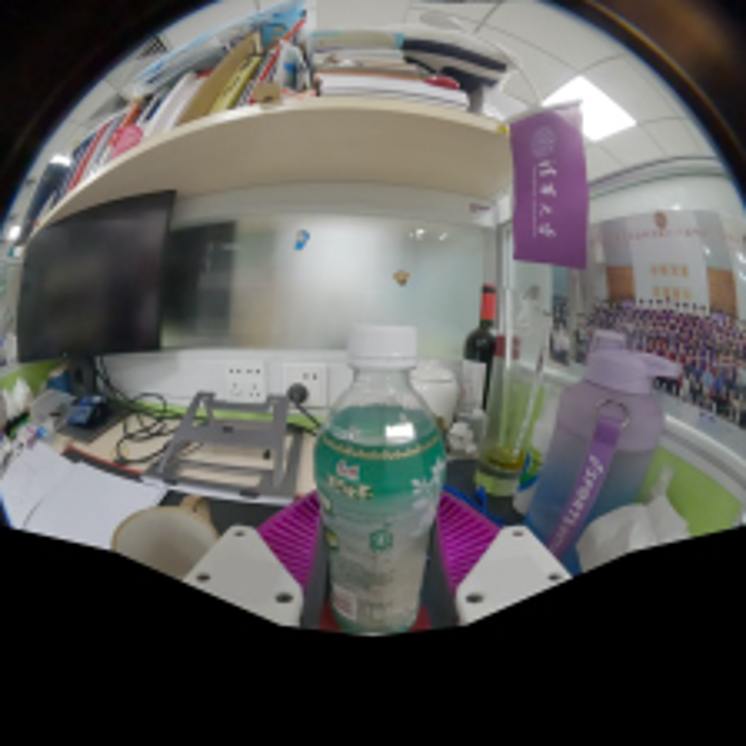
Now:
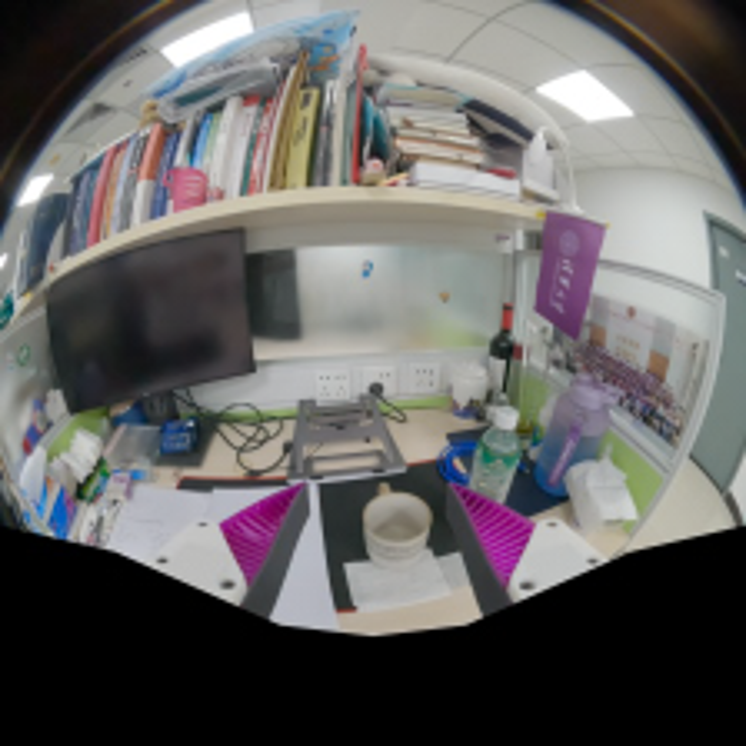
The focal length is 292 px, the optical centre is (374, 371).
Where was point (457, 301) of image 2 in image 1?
[421, 284]
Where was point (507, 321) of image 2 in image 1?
[489, 308]
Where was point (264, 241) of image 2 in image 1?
[197, 209]
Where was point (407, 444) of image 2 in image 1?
hidden
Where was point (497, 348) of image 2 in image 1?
[475, 347]
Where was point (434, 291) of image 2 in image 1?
[388, 269]
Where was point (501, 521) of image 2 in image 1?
on the gripper
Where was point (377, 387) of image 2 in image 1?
[299, 393]
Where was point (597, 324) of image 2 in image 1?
[616, 265]
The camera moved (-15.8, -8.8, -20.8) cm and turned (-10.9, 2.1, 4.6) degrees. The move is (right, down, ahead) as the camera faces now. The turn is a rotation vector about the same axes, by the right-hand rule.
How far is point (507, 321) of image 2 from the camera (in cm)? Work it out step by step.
In image 1: (489, 308)
Lens distortion: too large to triangulate
Depth ~ 65.9 cm
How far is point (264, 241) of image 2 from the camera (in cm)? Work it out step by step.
In image 1: (197, 209)
Lens distortion: too large to triangulate
Depth ~ 56.3 cm
